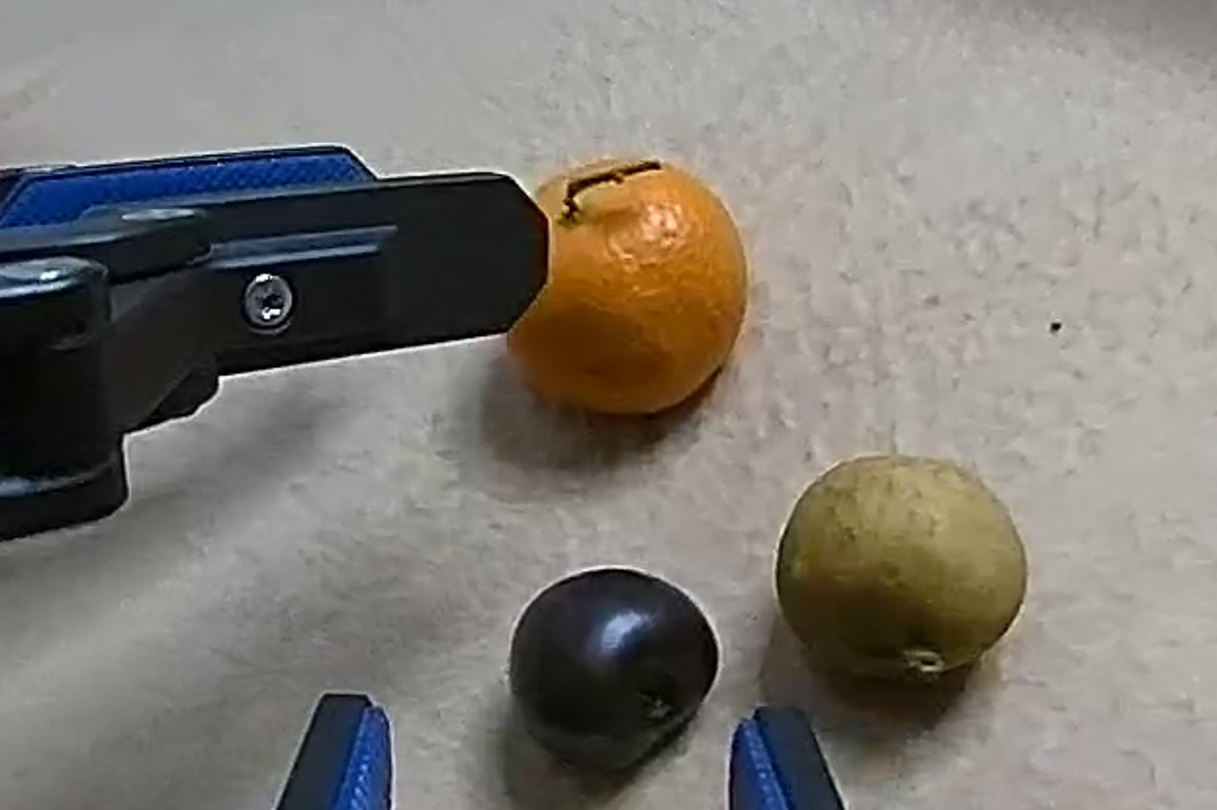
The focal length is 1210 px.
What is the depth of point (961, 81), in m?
0.20
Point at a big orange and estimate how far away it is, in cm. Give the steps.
Position in the image: (631, 321)
Opposite edges: (613, 413), (653, 160)
Size in pixels = √((653 - 613)² + (413 - 160)²) = 256 px
Actual size ≈ 3.6 cm
Depth = focal length × actual size / size in pixels = 1210 × 3.6 / 256 = 17.0 cm
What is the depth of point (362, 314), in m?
0.12
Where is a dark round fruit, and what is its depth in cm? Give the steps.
Position in the image: (609, 666)
Opposite edges: (540, 742), (674, 586)
Size in pixels = √((674 - 540)² + (742 - 586)²) = 206 px
Actual size ≈ 2.4 cm
Depth = focal length × actual size / size in pixels = 1210 × 2.4 / 206 = 14.1 cm
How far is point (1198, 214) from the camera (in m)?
0.16
